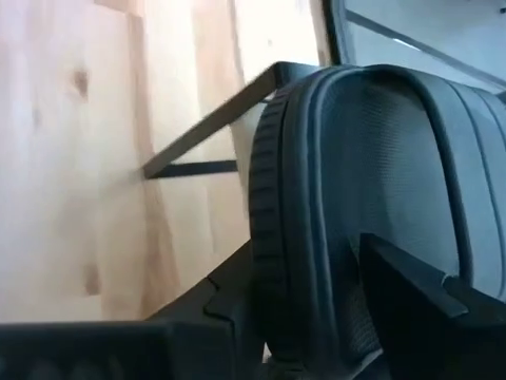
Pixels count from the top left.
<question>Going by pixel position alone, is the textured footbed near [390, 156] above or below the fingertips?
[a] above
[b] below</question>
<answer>[a]</answer>
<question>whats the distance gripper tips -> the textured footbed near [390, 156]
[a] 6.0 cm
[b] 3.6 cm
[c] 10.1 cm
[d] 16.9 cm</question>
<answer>[b]</answer>
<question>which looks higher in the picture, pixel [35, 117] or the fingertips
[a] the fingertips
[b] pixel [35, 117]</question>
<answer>[b]</answer>
